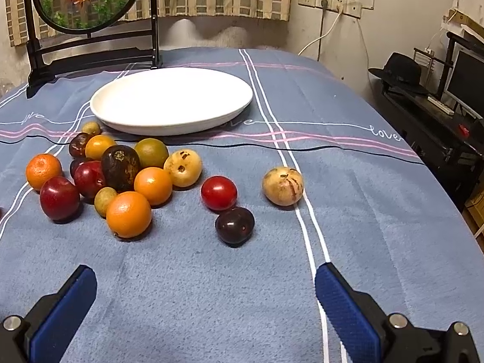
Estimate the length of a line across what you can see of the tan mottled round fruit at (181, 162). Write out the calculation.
Physical size ≈ 3.6 cm
Edge pixels: (175, 151), (194, 183)
Size in the image = sqrt((194 - 175)^2 + (183 - 151)^2) = 37 px
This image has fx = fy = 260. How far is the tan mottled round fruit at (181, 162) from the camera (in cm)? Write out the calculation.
Depth = focal length * physical size / size in the image = 260 * 3.6 / 37 = 25.3 cm
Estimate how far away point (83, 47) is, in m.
1.110
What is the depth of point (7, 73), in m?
1.132
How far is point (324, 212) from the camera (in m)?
0.230
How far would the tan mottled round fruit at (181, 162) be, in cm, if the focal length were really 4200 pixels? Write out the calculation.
Depth = focal length * physical size / size in the image = 4200 * 3.6 / 37 = 408.6 cm
